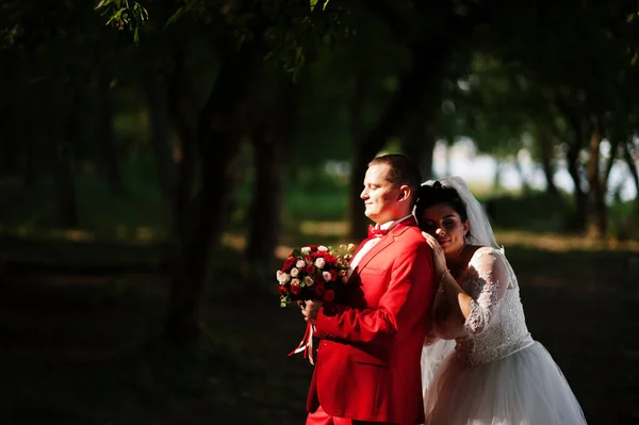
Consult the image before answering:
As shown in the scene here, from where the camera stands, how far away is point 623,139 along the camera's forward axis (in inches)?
429

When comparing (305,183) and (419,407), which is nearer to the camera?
(419,407)

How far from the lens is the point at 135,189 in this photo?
41.0m

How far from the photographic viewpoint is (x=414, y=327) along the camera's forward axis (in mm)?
4461

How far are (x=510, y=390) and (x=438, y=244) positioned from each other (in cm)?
102

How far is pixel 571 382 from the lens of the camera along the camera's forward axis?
10094 millimetres

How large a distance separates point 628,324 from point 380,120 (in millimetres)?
5884

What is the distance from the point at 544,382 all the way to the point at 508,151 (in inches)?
1939

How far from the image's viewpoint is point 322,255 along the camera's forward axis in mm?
4574

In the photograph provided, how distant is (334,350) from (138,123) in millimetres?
47112

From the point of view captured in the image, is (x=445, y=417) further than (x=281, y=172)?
No

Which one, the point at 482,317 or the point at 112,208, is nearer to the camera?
the point at 482,317

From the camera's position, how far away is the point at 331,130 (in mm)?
50656

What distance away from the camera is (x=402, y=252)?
434cm

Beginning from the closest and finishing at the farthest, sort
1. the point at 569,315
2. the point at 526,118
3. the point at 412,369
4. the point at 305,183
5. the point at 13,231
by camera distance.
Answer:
1. the point at 412,369
2. the point at 569,315
3. the point at 13,231
4. the point at 526,118
5. the point at 305,183

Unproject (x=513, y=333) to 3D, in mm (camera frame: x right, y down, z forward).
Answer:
(1120, 700, 5109)

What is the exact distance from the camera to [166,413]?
8.62 m

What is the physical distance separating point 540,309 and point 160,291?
23.1 ft

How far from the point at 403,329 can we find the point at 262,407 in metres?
4.91

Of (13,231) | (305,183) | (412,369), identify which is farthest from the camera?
(305,183)

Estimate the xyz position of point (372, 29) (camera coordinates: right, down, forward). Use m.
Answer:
(1.21, -4.20, 20.33)

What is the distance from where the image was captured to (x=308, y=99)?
3275 cm

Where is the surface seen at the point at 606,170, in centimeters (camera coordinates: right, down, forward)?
(823, -119, 2544)
